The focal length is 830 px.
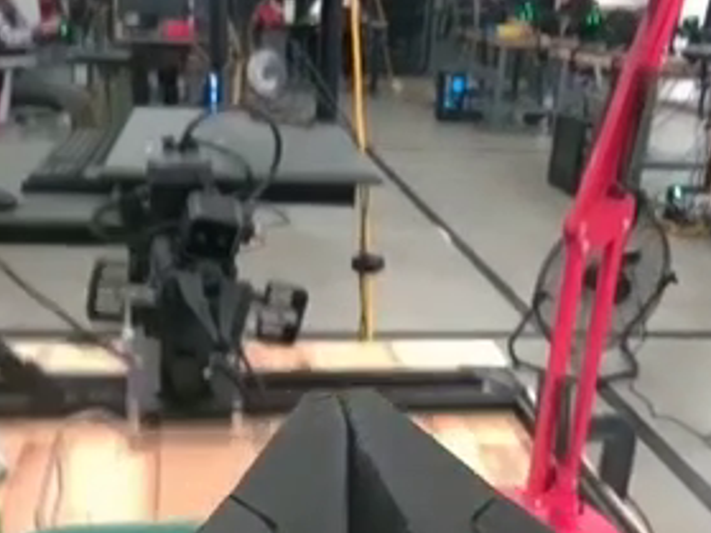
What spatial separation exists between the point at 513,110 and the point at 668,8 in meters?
6.56

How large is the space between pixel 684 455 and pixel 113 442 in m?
2.22

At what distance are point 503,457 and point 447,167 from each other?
5.34 m

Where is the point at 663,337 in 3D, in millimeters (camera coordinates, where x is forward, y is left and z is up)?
(3483, -1235, -292)

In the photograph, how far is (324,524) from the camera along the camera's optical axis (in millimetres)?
68

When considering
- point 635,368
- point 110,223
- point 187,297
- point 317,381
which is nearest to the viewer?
point 187,297

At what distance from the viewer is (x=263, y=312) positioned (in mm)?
711

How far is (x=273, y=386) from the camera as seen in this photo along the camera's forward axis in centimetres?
92.7

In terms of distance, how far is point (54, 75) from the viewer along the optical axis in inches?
179.93

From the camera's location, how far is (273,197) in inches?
53.84

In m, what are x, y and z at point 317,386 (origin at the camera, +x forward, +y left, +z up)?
(0.936, 0.046, -0.137)

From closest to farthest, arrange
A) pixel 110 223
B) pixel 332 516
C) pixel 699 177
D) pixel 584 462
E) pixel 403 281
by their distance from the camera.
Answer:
pixel 332 516 → pixel 584 462 → pixel 110 223 → pixel 403 281 → pixel 699 177

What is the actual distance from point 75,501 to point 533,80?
6609 millimetres

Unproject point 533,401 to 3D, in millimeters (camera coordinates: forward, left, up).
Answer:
(939, -195, -151)

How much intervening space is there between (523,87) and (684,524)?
511.2 cm

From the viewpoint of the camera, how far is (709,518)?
7.542 feet

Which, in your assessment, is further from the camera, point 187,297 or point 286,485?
point 187,297

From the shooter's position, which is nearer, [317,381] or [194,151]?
[194,151]

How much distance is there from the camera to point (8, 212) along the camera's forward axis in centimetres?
129.9

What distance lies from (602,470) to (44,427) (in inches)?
22.26

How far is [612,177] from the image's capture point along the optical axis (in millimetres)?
588

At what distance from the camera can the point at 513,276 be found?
4.02 metres

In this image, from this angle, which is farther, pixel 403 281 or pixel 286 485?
pixel 403 281
